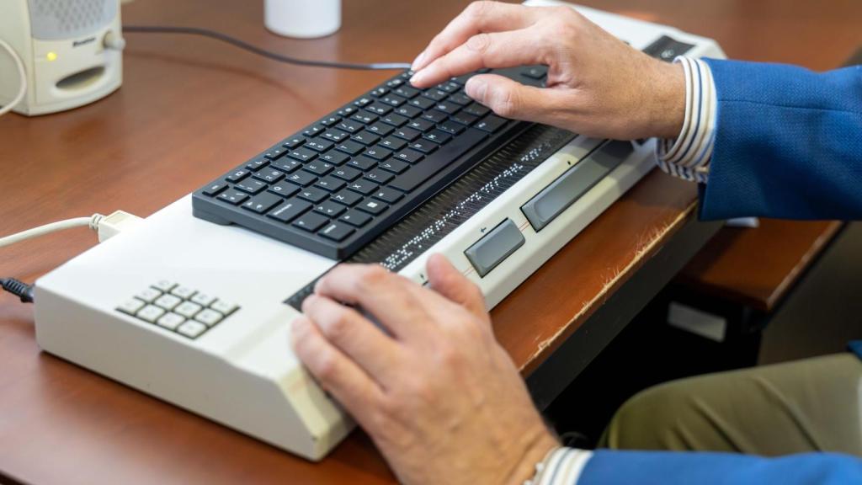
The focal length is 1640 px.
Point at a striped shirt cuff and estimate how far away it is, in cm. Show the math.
Position in the image: (694, 126)
Opposite edges: (685, 178), (703, 61)
Span in pixels = √((703 - 685)² + (178 - 61)²) = 118 px
Physical span ≈ 8.3 cm
Distance = focal length · physical span / span in pixels = 1640 · 8.3 / 118 = 115.4 cm
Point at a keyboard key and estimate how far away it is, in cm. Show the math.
Position in the image: (438, 161)
Opposite edges: (395, 188), (481, 132)
Span in pixels = √((481 - 395)² + (188 - 132)²) = 103 px
Physical span ≈ 6.7 cm
Distance = focal length · physical span / span in pixels = 1640 · 6.7 / 103 = 106.7 cm
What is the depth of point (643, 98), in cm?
113.4
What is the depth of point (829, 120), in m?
1.17
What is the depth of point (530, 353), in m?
0.99
